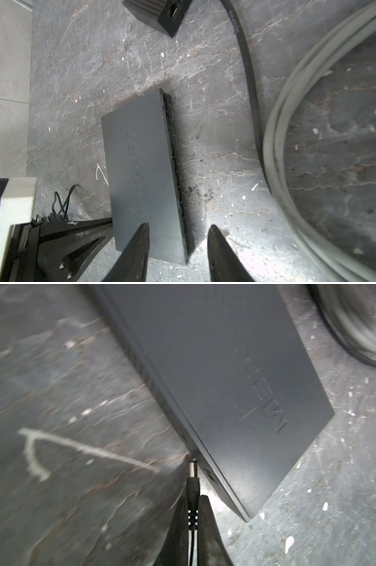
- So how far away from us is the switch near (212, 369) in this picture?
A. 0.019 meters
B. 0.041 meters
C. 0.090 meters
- C. 0.090 meters
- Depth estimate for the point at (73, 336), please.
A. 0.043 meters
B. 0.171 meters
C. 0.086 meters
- C. 0.086 meters
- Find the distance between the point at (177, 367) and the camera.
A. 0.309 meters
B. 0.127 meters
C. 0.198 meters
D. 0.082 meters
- D. 0.082 meters
